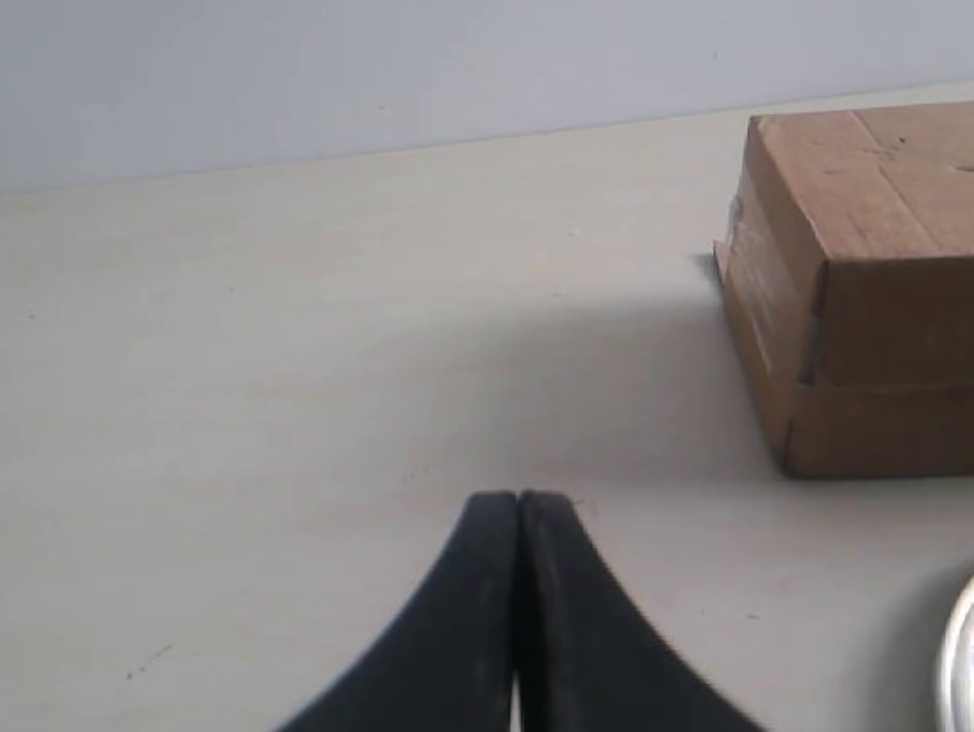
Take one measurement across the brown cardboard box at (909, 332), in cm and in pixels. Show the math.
True size ≈ 16.2 cm
Edge pixels: (901, 107), (915, 473)
Size in pixels = √((915 - 901)² + (473 - 107)²) = 366 px
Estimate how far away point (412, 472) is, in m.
0.389
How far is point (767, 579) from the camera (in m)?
0.326
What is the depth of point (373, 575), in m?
0.343
